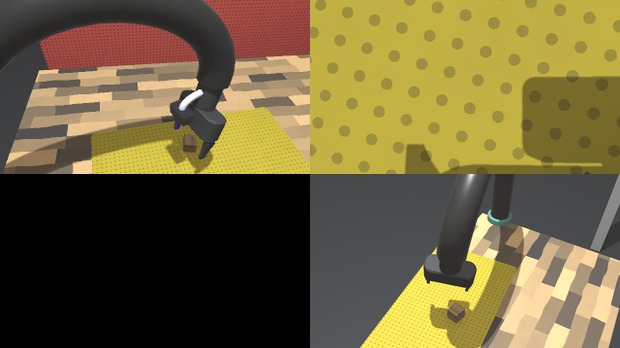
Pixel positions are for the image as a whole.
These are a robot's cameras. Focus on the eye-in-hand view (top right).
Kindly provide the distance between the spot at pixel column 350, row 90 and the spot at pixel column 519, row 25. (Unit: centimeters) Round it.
7 centimetres
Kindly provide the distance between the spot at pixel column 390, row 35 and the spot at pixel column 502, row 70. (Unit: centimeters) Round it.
5 centimetres
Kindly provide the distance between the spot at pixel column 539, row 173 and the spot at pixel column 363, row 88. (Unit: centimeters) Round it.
8 centimetres
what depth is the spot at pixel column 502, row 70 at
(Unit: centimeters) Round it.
18 centimetres
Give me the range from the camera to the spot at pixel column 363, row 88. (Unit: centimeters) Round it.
19 centimetres
